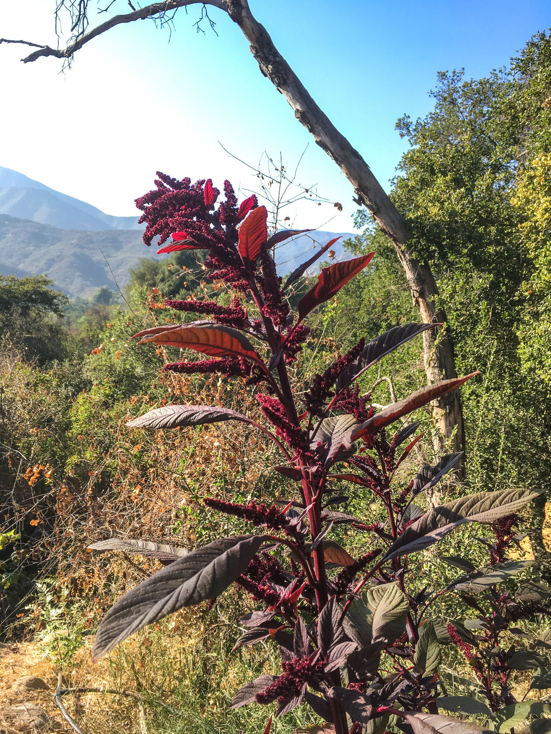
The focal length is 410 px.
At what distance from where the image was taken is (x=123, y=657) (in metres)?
2.69

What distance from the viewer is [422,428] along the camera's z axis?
13.2ft

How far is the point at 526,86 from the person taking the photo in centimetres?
938

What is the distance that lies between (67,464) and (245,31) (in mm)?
5393

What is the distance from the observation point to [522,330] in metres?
4.41

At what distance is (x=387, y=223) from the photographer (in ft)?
14.3

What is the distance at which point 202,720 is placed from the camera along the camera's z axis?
191 centimetres

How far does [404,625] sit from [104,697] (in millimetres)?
2582

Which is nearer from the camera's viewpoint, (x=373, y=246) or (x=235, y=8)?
(x=235, y=8)

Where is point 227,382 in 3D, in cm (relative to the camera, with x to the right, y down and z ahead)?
(-52, 16, 434)

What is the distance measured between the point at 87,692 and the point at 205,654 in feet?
2.62

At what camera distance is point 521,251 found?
628 cm

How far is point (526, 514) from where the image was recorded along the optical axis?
13.1 ft

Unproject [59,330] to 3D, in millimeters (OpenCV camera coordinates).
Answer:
(-8446, -1424, 15820)

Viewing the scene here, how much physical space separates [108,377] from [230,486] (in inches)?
203

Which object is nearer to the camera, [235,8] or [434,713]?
[434,713]

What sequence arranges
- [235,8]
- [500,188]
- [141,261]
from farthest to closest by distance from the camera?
[141,261] > [500,188] > [235,8]

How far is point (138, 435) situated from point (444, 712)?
3.62 meters

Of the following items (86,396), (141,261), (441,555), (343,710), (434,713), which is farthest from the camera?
(141,261)

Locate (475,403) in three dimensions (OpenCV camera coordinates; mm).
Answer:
(2064, 371, 4176)

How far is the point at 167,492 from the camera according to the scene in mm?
3443

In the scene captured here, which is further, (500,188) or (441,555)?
(500,188)

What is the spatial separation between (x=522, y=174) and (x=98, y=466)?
9.33 m
